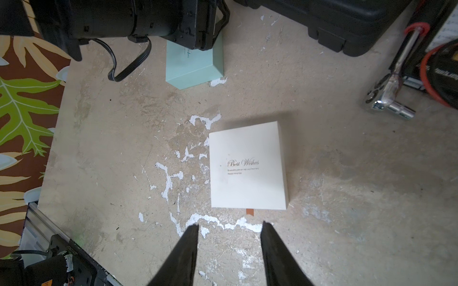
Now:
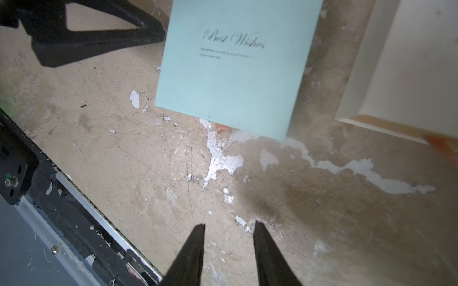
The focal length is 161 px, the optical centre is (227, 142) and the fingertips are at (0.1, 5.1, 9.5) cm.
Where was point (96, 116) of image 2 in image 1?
[124, 232]
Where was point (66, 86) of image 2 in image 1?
[108, 219]
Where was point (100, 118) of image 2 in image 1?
[126, 233]
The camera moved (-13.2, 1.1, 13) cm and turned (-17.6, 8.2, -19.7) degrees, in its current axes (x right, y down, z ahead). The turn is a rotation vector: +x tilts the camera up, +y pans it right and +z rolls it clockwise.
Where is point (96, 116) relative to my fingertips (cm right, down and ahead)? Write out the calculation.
Same point in image 1: (124, 232)
Lens distortion: small, but non-square pixels can throw off triangulation
Estimated depth ~ 18.0 cm
Right of the camera ~ -14.8 cm
Down from the camera ~ -2.7 cm
Offset = (right, down, depth) - fingertips = (-14.8, -2.7, 18.0) - (0.1, 5.1, 9.5) = (-14.9, -7.8, 8.5) cm
Between the fingers? no
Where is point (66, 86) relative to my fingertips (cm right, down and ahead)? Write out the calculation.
Same point in image 1: (108, 219)
Lens distortion: small, but non-square pixels can throw off triangulation
Estimated depth ~ 19.0 cm
Right of the camera ~ -19.1 cm
Down from the camera ~ -6.2 cm
Offset = (right, down, depth) - fingertips = (-19.1, -6.2, 19.0) - (0.1, 5.1, 9.5) = (-19.2, -11.3, 9.5) cm
Between the fingers? no
